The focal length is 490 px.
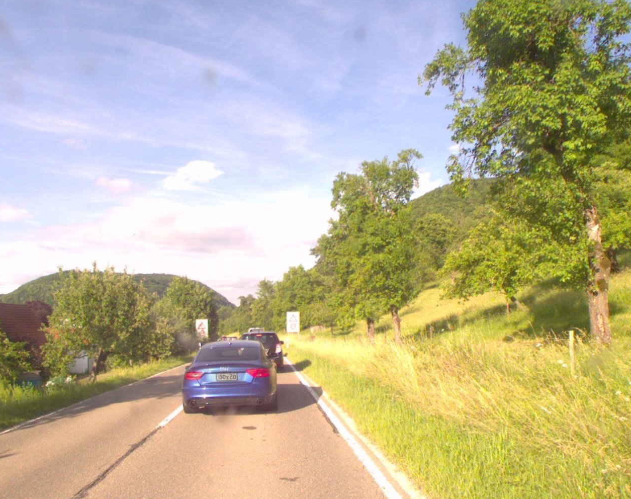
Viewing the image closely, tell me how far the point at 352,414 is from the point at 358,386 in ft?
9.29

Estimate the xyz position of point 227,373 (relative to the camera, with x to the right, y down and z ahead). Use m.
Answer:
(-1.59, 2.17, 8.31)

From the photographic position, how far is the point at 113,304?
25.3m

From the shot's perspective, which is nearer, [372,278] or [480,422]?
[480,422]

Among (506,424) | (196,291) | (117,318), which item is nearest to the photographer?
(506,424)

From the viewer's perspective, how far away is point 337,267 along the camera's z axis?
26195mm

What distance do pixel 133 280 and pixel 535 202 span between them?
2160 cm

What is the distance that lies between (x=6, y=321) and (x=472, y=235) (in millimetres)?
42976

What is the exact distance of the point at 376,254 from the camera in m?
22.2

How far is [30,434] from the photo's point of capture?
7404 mm

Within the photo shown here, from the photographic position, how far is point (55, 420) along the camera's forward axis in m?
8.65

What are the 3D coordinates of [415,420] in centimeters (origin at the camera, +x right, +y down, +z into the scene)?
(145, 250, 710)

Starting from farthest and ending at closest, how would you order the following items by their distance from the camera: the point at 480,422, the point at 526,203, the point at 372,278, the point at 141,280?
1. the point at 141,280
2. the point at 372,278
3. the point at 526,203
4. the point at 480,422

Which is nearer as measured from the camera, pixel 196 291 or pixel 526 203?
pixel 526 203

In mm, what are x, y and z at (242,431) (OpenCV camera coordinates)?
(-1221, 2959, 7643)

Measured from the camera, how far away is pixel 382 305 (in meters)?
21.5

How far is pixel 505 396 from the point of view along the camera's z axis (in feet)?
23.2

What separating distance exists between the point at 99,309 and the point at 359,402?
63.9ft

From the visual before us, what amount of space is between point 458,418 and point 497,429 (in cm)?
75

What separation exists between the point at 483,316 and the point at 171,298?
132 ft

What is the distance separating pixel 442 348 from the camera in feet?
38.6

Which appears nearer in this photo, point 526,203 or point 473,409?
point 473,409

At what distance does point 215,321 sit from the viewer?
188 feet
